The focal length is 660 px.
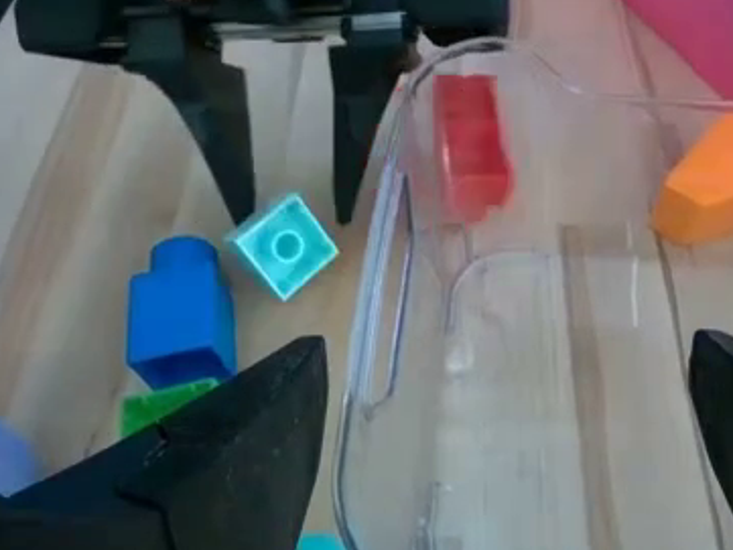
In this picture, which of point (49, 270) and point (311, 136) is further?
point (311, 136)

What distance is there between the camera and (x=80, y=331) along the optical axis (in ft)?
0.969

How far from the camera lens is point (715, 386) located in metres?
0.092

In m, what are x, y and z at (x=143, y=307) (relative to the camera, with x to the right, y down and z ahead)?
(-0.082, 0.012, 0.261)

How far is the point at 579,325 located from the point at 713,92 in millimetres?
162

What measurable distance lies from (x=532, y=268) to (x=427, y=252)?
0.047 m

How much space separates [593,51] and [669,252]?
0.138m

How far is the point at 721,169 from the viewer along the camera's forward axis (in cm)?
26.2

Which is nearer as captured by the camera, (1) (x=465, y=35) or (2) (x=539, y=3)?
(1) (x=465, y=35)

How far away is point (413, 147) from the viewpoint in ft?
0.664

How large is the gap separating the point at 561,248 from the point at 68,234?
226 mm

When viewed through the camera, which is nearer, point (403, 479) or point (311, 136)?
point (403, 479)

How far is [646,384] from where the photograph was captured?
0.812 ft

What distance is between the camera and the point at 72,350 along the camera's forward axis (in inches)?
11.45

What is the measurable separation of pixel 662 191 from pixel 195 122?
0.194 metres

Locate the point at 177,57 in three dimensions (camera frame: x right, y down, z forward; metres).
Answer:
(-0.069, -0.081, 0.256)

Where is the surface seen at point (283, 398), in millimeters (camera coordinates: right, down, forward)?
(-10, 16, 87)

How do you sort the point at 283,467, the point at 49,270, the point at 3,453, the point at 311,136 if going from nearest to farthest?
1. the point at 283,467
2. the point at 3,453
3. the point at 49,270
4. the point at 311,136

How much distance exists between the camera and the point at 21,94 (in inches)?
15.14

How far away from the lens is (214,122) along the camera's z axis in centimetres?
27.1

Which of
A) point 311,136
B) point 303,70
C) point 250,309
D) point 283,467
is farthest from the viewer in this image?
point 303,70

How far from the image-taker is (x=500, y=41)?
0.794 feet

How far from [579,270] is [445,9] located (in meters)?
0.123
